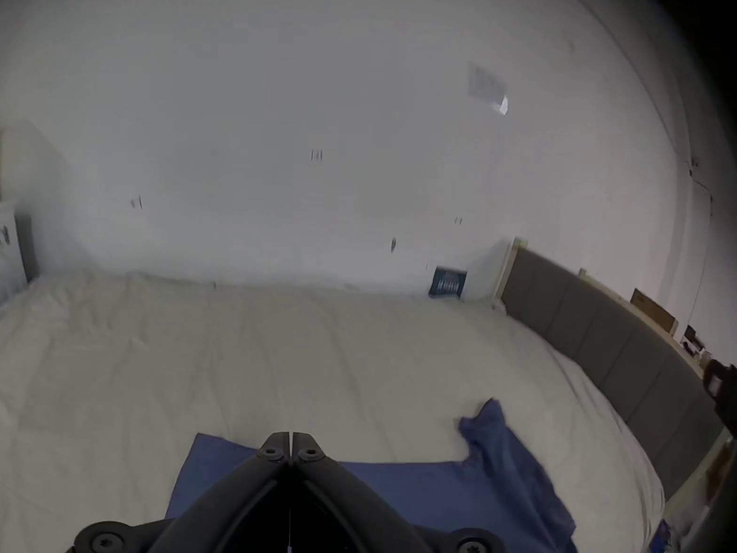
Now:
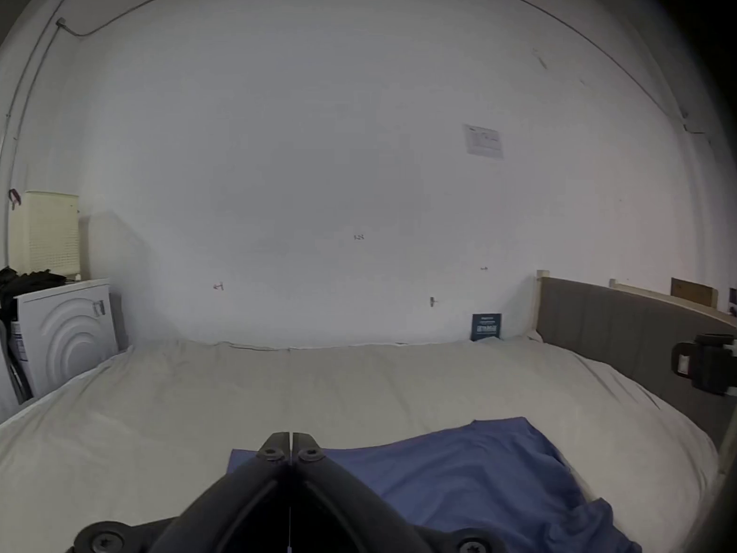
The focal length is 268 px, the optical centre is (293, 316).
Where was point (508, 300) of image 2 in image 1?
[477, 260]
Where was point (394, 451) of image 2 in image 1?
hidden
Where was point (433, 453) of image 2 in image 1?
[386, 474]
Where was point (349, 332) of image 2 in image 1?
[290, 268]
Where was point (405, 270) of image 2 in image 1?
[368, 204]
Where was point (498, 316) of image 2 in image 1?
[463, 275]
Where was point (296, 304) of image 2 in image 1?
[228, 228]
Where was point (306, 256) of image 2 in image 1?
[247, 170]
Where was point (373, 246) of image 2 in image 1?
[333, 168]
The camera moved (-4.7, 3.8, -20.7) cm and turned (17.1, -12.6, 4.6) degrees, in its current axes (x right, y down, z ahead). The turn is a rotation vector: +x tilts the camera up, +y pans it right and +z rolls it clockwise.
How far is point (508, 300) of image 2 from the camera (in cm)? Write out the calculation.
In image 1: (477, 260)
Lens distortion: too large to triangulate
Depth by eye ~ 105.7 cm
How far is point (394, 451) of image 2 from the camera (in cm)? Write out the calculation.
In image 1: hidden, so can't triangulate
Depth by eye ~ 45.2 cm
